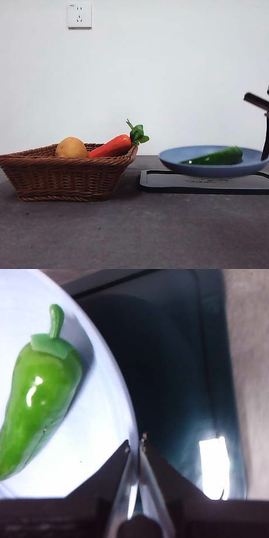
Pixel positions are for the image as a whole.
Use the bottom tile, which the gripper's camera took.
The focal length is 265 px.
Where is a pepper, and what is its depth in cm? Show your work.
Position in the image: (37, 408)
Edges: (11, 388), (64, 417)
Size in the image = √((64 − 11)² + (417 − 388)²) = 60 px
Real size ≈ 3.4 cm
Distance = focal length × real size / size in the image = 265 × 3.4 / 60 = 15.0 cm
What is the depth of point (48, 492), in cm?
18.8
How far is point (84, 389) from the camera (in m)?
0.157
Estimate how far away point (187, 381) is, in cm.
16.3
